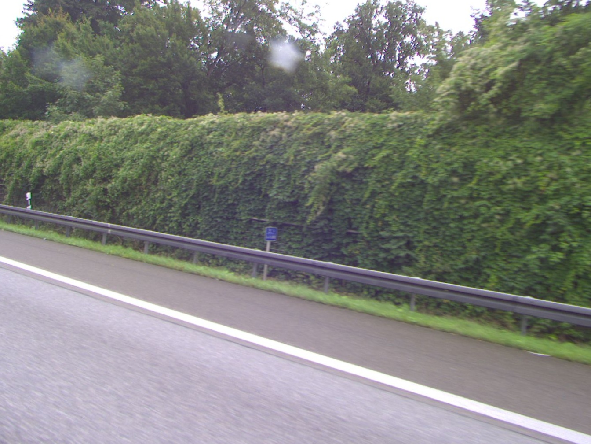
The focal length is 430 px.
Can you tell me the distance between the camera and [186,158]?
14.0 metres

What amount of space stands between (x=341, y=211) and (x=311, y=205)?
92 cm

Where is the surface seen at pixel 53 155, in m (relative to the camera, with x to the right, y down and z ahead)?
(-9.82, -2.60, 17.17)

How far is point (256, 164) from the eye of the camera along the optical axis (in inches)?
502

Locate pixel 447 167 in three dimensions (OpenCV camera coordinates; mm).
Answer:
(3443, -1187, 10005)

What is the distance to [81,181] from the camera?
54.4 feet

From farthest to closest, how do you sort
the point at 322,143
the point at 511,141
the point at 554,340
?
the point at 322,143 > the point at 511,141 > the point at 554,340

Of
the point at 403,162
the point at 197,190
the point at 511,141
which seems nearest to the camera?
the point at 511,141

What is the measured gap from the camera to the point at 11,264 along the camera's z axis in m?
8.34

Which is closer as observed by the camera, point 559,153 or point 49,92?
point 559,153

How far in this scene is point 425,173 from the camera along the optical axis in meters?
10.3

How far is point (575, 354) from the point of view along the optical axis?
699 centimetres

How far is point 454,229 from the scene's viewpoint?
398 inches

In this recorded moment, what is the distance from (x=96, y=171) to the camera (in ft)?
54.5

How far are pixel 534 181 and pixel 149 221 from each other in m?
11.5

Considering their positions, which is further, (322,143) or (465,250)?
(322,143)

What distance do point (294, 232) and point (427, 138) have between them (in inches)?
172

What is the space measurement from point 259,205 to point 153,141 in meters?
4.89

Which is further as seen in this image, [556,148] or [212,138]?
[212,138]

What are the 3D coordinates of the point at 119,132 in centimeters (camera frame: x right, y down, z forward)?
(-656, -319, 1589)

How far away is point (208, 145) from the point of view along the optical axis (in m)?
13.7

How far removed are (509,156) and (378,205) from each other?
3.03 meters

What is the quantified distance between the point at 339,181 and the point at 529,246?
175 inches
